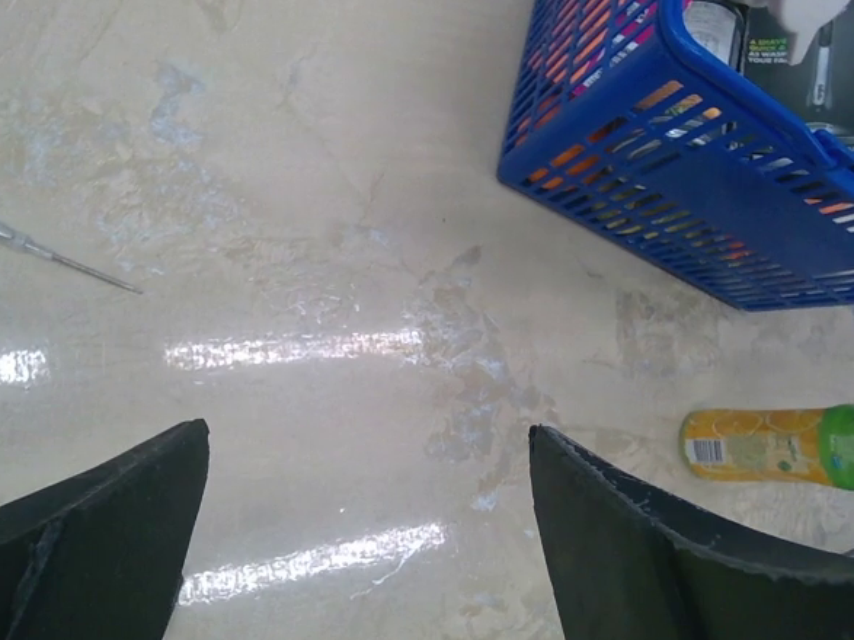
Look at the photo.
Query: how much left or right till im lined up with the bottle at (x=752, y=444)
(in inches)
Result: That's 11.8 inches right.
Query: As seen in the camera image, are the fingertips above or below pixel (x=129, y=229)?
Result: In the camera image, the fingertips are below pixel (x=129, y=229).
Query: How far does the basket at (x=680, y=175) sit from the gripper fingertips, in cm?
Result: That's about 34.6 centimeters.
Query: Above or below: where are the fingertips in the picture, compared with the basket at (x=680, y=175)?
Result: The fingertips appear below the basket at (x=680, y=175) in the picture.
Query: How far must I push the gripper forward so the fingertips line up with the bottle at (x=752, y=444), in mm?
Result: 160 millimeters.
